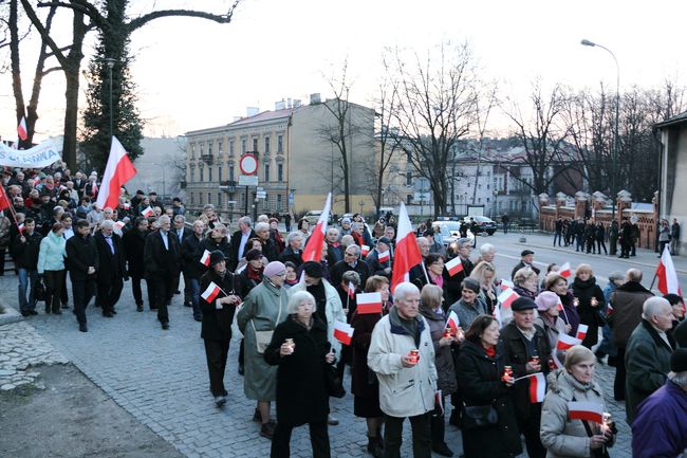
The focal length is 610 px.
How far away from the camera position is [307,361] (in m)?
5.09

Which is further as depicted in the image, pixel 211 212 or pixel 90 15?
pixel 90 15

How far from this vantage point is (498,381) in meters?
4.80

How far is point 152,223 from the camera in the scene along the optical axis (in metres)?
12.7

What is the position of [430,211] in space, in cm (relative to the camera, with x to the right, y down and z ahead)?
(1086, -224, 7569)

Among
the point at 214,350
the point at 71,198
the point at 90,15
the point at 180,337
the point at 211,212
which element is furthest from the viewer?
the point at 90,15

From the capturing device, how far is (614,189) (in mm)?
35250

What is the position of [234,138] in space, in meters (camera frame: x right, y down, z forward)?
(-13.53, -11.24, 75.12)

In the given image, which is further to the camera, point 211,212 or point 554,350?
point 211,212

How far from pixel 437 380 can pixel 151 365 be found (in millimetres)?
5084

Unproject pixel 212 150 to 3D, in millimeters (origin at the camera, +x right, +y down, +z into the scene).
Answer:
(-17137, -10269, 79750)

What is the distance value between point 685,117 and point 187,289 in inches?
993

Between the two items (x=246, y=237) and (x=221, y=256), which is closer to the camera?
(x=221, y=256)

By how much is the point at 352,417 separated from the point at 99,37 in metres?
27.2

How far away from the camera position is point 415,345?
5094 mm

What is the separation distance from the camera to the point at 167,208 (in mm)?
15625

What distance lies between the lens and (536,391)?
522 cm

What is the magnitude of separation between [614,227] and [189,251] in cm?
2462

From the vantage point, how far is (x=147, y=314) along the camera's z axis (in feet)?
40.2

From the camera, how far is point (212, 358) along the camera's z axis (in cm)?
719

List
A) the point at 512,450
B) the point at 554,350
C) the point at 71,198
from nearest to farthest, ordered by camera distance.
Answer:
the point at 512,450 → the point at 554,350 → the point at 71,198

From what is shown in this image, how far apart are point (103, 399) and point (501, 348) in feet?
16.4

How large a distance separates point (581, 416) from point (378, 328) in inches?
68.3
